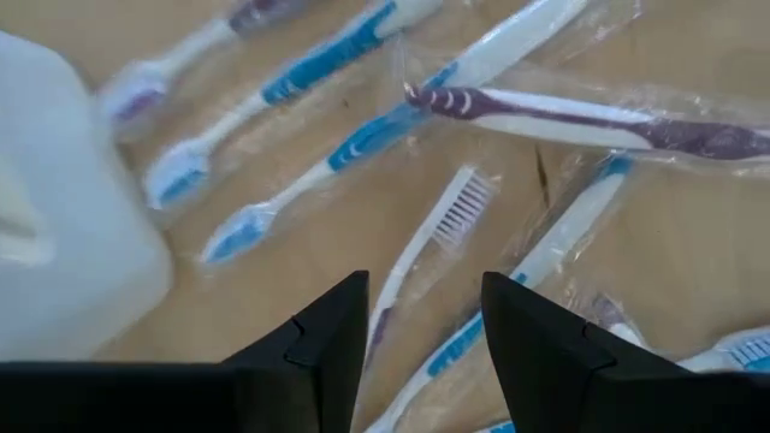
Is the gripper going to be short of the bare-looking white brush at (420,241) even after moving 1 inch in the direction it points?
yep

